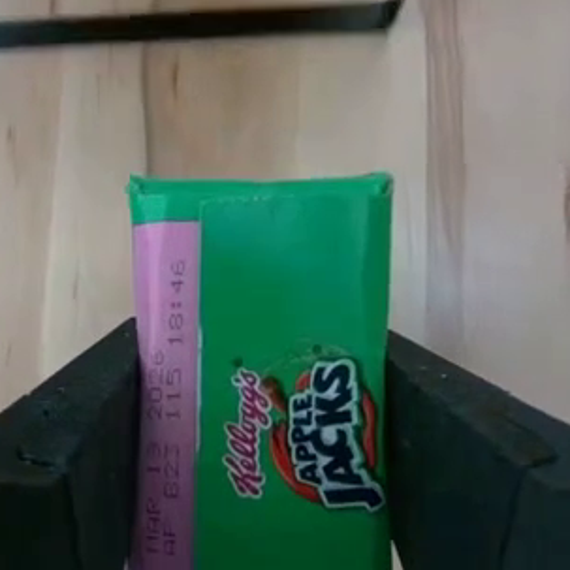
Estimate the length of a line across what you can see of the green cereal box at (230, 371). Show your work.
Physical span ≈ 3.4 cm
Edges: (142, 371), (384, 371)
Apparent span = 384 - 142 = 242 px
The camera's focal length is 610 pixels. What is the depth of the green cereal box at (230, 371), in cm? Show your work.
Distance from the camera = focal length * physical span / apparent span = 610 * 3.4 / 242 = 8.6 cm
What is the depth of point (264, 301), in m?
0.087
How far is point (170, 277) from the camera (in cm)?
8.8
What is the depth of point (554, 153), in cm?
20.2
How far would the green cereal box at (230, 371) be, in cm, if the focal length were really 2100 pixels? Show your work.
Distance from the camera = focal length * physical span / apparent span = 2100 * 3.4 / 242 = 29.5 cm
